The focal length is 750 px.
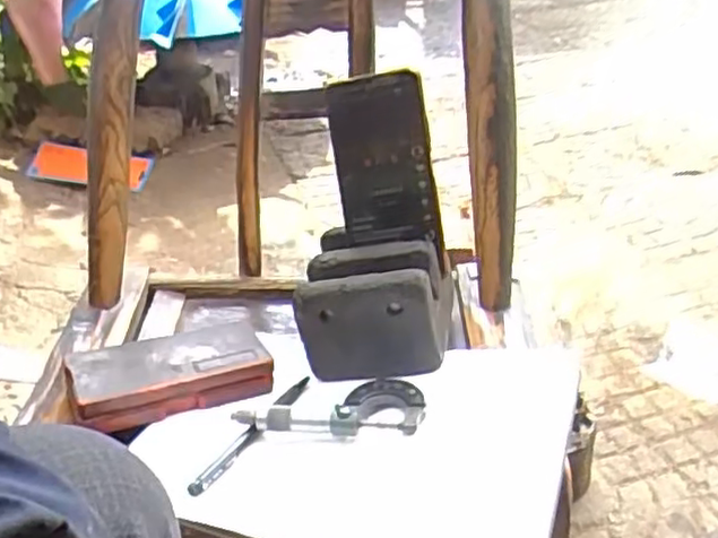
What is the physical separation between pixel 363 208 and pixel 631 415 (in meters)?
0.553

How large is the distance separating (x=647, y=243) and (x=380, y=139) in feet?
2.824

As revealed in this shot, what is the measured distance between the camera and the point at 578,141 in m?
1.647

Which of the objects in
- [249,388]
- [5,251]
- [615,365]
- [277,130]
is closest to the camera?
[249,388]

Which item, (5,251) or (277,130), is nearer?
(5,251)

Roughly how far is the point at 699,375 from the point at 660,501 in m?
0.233

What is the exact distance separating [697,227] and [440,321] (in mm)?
934

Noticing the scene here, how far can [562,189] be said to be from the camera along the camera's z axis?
1.467 m

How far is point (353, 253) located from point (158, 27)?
1071 millimetres

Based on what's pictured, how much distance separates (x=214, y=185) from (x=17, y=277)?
1.566 feet

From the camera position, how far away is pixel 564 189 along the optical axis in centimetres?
146.9

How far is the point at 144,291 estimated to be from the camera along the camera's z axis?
669 millimetres

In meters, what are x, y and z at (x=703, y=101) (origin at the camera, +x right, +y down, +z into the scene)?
(0.802, -0.391, 1.762)

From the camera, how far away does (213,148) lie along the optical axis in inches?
64.93

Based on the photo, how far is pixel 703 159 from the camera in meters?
1.535

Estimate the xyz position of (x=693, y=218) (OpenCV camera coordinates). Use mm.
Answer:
(600, -90, 1358)

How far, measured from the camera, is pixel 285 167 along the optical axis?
156.5 cm

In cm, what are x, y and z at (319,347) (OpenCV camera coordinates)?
(-3.0, 5.9, 56.9)

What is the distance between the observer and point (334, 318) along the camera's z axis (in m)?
0.557

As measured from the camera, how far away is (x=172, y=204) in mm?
1520

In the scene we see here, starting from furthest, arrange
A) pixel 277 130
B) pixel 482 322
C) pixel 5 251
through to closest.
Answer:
pixel 277 130 > pixel 5 251 > pixel 482 322

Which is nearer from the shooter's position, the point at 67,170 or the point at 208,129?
the point at 67,170

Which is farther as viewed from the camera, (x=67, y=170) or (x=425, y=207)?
(x=67, y=170)
